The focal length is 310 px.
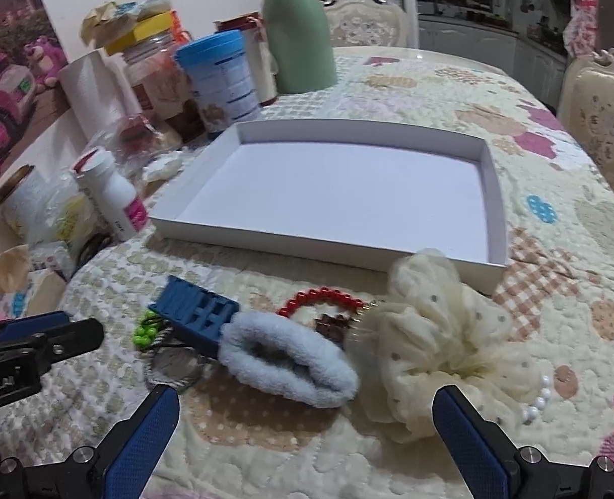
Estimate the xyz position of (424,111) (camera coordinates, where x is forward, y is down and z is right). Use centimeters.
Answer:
(44.5, -23.0, 18.8)

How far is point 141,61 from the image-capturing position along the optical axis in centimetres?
39.3

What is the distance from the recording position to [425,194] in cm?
29.9

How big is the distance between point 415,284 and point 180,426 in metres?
0.184

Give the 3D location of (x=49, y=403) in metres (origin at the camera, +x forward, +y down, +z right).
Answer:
(0.200, 0.138, -0.258)

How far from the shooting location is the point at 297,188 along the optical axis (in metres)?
0.334

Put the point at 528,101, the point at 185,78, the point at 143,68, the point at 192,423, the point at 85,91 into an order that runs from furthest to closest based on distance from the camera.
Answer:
1. the point at 528,101
2. the point at 185,78
3. the point at 143,68
4. the point at 85,91
5. the point at 192,423

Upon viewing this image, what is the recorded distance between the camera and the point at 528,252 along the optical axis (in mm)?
233

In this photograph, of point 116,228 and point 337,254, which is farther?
point 116,228

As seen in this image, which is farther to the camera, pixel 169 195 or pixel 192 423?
pixel 169 195

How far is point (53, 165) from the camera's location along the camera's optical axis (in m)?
0.375

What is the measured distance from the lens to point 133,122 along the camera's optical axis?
0.403m

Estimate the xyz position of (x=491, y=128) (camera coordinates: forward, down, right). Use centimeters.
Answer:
(39.9, -20.2, 28.5)

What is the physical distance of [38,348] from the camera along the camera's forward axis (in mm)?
99

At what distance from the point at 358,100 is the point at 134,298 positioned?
46.4cm

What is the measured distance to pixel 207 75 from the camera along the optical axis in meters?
0.388

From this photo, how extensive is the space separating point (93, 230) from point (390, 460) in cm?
42.9

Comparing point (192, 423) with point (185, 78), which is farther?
point (185, 78)

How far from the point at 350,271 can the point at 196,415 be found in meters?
0.162

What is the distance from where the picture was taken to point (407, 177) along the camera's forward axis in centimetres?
32.2

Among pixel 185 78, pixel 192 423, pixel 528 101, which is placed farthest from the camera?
pixel 528 101

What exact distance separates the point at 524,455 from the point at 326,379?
0.376ft

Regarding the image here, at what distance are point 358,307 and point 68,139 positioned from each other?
1.770 feet
